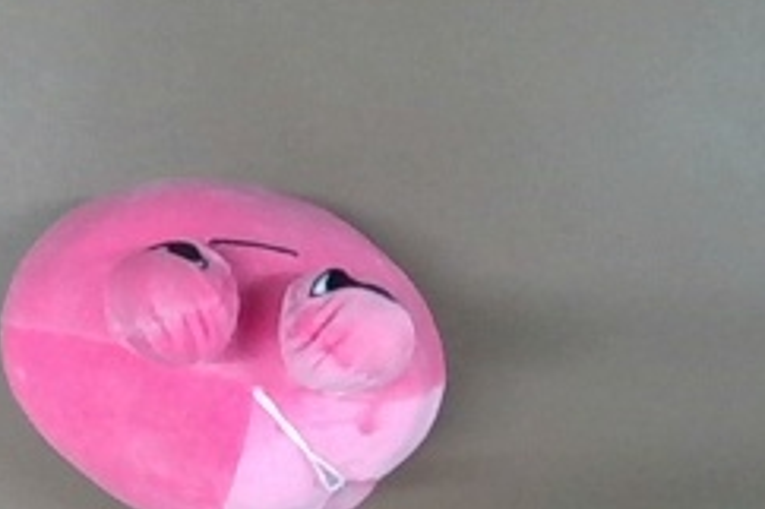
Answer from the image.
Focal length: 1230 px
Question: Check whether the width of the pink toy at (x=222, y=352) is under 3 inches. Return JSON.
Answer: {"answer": false}

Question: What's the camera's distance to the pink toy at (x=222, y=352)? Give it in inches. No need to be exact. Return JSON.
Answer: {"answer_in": 18}

